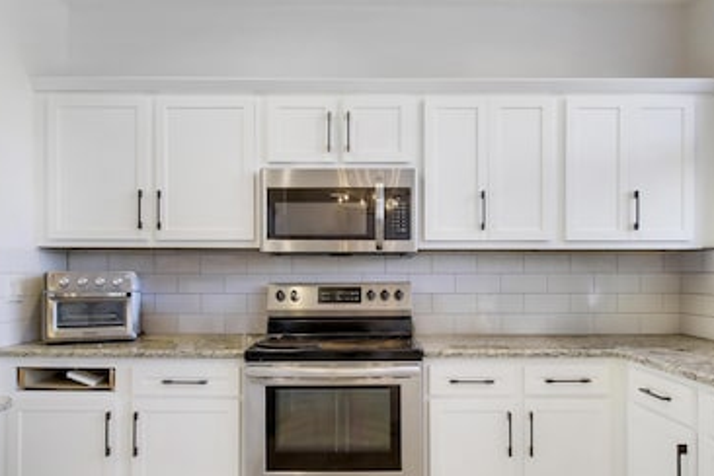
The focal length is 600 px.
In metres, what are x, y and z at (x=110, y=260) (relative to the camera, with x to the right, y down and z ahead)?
(-1.37, 0.13, 3.32)

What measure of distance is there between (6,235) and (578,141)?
2772mm

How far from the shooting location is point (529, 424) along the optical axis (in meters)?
2.66

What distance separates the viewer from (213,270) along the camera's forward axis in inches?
131

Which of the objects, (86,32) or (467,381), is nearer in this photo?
(467,381)

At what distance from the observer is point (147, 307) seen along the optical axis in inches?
131

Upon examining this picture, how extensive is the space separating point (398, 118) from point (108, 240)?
159cm

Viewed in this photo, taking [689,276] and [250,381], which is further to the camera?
[689,276]

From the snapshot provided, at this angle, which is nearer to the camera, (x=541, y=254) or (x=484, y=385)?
(x=484, y=385)

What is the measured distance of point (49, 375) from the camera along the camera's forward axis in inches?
108

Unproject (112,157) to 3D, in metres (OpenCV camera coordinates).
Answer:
(-1.23, -0.40, 3.06)

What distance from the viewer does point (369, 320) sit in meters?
3.16

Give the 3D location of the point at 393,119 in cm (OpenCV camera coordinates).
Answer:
(18, -58, 307)

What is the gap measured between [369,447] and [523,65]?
2.21 m

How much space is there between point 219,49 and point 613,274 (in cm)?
251

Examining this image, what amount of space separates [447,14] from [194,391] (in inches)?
94.4

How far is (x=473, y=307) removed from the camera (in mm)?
3313

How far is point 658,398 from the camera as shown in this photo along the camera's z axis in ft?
7.73

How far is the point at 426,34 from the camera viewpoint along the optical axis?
11.2 ft

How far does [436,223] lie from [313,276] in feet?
2.45

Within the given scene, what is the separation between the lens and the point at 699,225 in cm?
305
